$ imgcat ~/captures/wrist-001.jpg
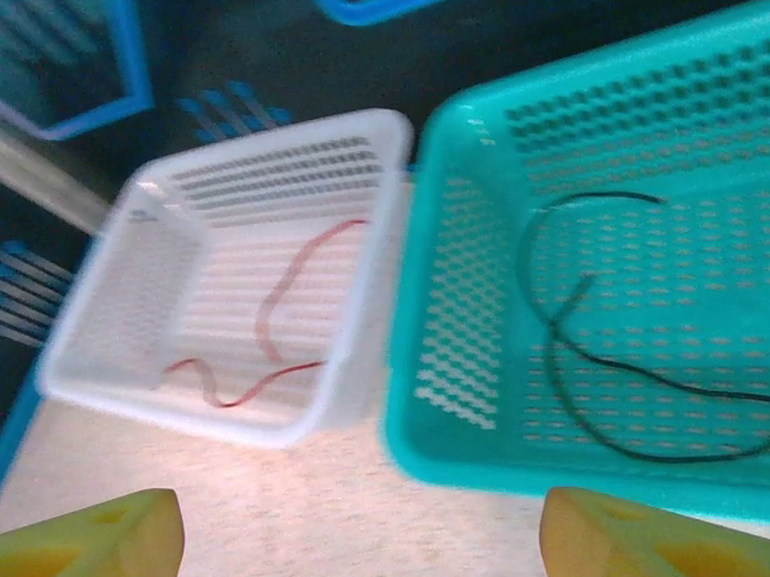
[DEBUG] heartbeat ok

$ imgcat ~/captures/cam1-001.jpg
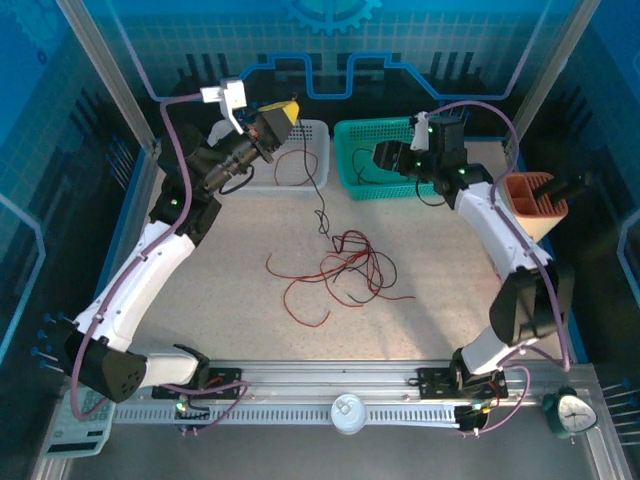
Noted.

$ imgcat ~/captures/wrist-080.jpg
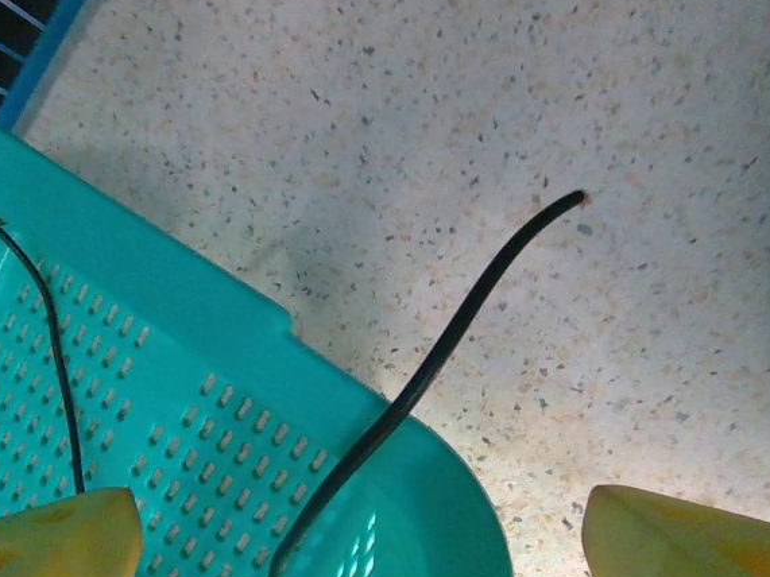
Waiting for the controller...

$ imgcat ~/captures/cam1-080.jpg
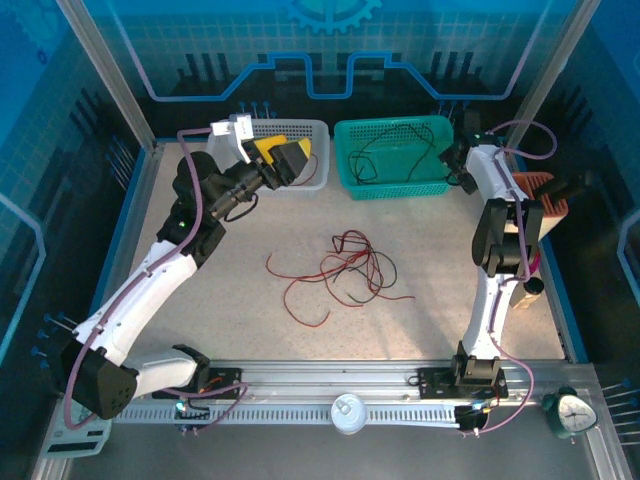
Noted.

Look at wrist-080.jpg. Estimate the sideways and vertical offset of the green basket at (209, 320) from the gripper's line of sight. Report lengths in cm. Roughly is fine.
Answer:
3 left / 3 up
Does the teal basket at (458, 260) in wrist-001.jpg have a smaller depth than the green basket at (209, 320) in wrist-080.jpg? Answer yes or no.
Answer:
no
